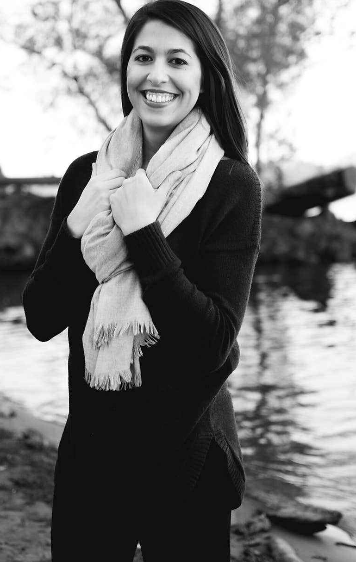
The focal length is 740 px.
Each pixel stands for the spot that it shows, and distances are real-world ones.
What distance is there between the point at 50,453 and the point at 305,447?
6.28 ft

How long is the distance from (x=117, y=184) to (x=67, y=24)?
778 inches

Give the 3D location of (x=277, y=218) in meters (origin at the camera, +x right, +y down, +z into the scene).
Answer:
(2.95, -1.83, 21.97)

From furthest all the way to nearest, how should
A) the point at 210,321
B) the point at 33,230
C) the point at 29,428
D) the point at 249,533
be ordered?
the point at 33,230, the point at 29,428, the point at 249,533, the point at 210,321

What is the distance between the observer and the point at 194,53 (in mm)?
1877

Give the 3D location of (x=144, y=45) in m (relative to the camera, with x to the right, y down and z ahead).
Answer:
(-0.08, -0.60, 1.88)

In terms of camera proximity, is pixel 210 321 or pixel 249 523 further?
pixel 249 523

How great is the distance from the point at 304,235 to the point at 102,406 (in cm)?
1957

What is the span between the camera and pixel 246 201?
1.83m

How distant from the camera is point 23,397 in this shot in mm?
6938

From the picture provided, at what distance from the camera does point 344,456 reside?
5222mm

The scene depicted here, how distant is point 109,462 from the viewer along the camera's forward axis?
185 cm

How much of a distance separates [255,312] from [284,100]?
1149cm

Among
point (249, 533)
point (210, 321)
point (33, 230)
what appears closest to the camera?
point (210, 321)

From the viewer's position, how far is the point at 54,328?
1.93 metres

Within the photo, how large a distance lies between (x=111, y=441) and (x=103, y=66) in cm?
1999

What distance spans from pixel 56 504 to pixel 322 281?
1414 centimetres

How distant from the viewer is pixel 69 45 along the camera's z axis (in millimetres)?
20490

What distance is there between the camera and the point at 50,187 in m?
22.5

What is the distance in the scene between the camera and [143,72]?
1.88m

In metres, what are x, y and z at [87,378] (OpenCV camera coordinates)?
(-0.23, 0.25, 1.87)

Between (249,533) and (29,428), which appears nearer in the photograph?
(249,533)

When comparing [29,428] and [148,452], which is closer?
[148,452]
